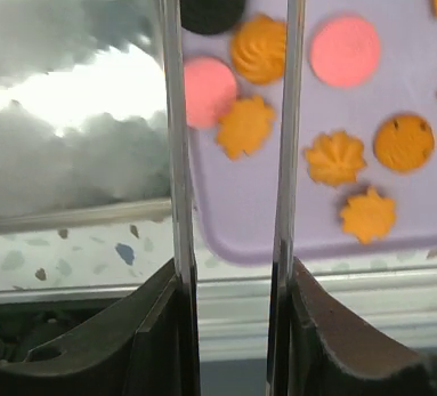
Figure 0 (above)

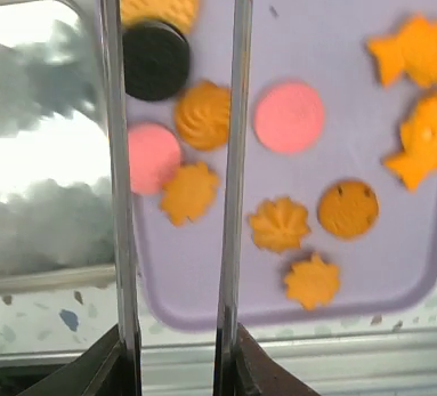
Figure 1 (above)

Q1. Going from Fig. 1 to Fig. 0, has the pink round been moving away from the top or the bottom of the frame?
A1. The bottom.

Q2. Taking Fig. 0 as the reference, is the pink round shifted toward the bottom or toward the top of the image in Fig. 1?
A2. Toward the bottom.

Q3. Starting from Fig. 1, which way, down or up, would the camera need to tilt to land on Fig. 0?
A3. Down.

